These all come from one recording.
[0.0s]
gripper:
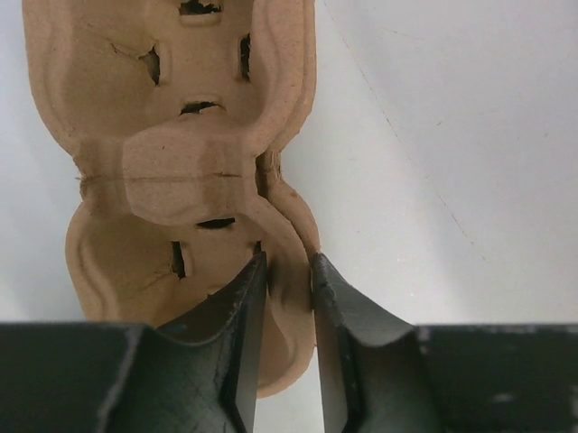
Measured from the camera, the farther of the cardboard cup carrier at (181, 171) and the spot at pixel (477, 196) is the spot at pixel (477, 196).
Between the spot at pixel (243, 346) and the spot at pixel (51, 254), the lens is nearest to the spot at pixel (243, 346).
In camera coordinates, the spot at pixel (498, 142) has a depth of 194 mm.
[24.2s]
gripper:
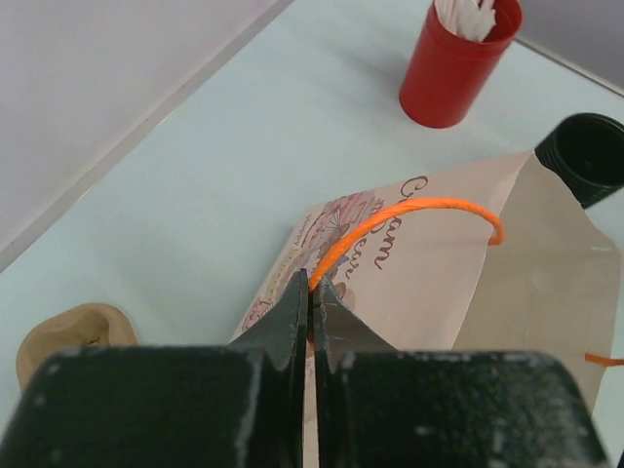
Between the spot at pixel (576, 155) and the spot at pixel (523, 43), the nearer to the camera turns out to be the spot at pixel (576, 155).
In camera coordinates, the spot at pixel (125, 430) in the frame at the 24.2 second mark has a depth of 31 mm.
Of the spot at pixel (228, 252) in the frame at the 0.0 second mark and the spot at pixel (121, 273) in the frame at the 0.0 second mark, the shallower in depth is the spot at pixel (121, 273) in the frame at the 0.0 second mark.
